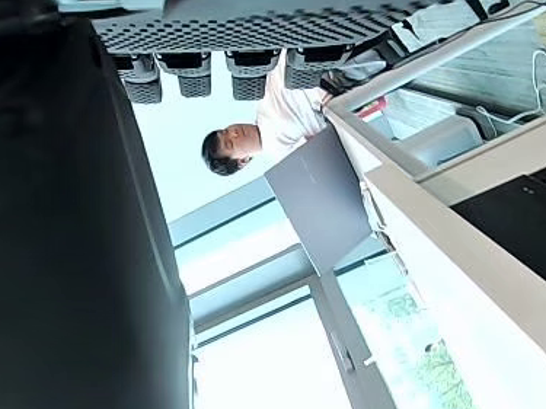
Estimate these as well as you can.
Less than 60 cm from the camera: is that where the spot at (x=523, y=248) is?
Yes
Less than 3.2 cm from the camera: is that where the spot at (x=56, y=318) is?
No
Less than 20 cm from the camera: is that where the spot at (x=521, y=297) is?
No
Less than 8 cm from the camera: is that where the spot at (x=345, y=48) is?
No
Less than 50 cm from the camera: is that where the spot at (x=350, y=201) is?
No
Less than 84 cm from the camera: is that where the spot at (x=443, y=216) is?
Yes
